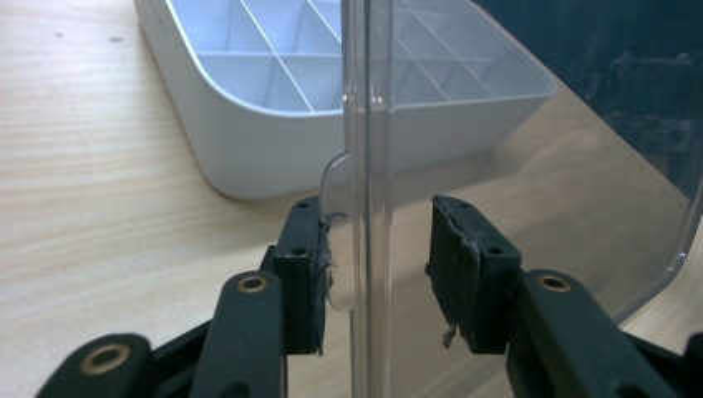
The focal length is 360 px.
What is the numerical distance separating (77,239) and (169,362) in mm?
151

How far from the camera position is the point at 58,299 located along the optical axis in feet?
0.513

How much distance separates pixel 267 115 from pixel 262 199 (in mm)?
78

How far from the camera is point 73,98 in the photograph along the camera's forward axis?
0.221 m

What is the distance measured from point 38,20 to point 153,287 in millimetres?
221

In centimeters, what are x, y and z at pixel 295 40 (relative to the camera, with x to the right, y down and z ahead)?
(-4.9, -14.0, 31.6)

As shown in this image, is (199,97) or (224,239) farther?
(224,239)

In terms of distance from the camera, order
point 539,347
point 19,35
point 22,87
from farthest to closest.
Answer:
point 19,35 → point 22,87 → point 539,347

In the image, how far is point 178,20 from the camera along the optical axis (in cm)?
17.6

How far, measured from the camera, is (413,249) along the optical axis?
0.431ft

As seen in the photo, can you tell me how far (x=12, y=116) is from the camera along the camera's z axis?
0.655 ft

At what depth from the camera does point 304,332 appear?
0.074 m

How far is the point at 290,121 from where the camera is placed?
0.557ft

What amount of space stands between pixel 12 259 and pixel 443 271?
0.187 m

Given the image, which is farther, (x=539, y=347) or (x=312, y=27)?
(x=312, y=27)

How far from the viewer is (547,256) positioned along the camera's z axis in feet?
0.602

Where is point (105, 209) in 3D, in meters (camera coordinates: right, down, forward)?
(-0.129, 0.005, 0.187)
